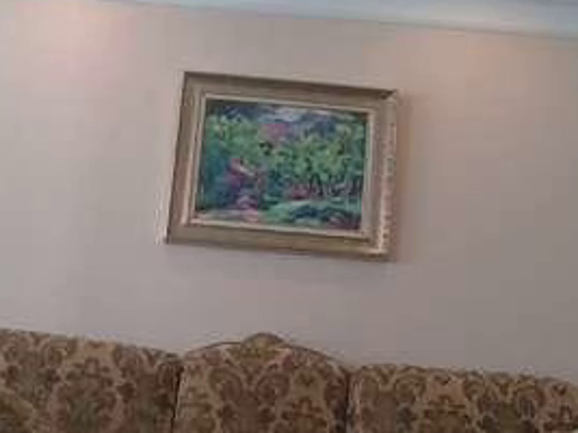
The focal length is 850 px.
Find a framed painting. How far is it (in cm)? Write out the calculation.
Pixel: (284, 161)
Opposite edges: (175, 156), (393, 174)
Span in the image = √((393 − 175)² + (174 − 156)²) = 219 px
Real span ≈ 78.4 cm
Distance = focal length × real span / span in the image = 850 × 78.4 / 219 = 304.3 cm
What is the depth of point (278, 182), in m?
3.04
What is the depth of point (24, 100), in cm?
309.4
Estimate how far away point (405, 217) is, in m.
3.03
